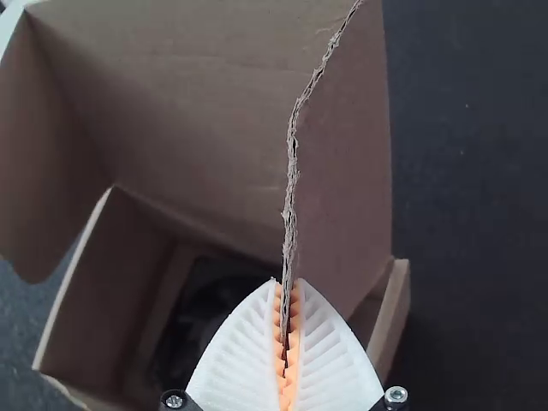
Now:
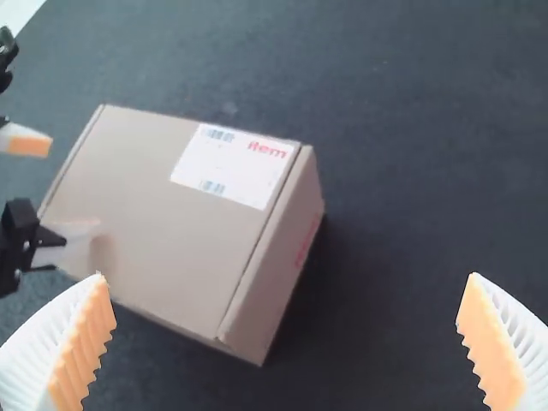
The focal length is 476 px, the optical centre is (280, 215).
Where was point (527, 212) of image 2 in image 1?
out of view
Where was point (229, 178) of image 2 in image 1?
hidden
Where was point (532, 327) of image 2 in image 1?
on the gripper
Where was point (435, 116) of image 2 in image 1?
[534, 177]
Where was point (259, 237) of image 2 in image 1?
hidden
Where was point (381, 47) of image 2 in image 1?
[464, 83]
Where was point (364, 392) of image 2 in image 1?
out of view
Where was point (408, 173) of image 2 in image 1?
[507, 256]
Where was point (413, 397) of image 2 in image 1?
out of view
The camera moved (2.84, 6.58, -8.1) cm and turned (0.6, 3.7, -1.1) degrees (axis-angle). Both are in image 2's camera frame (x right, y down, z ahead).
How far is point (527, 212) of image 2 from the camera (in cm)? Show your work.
In image 1: out of view, so can't triangulate
Depth by eye ≈ 32.6 cm
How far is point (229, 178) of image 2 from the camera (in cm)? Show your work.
In image 1: hidden, so can't triangulate
Depth by eye ≈ 28.9 cm
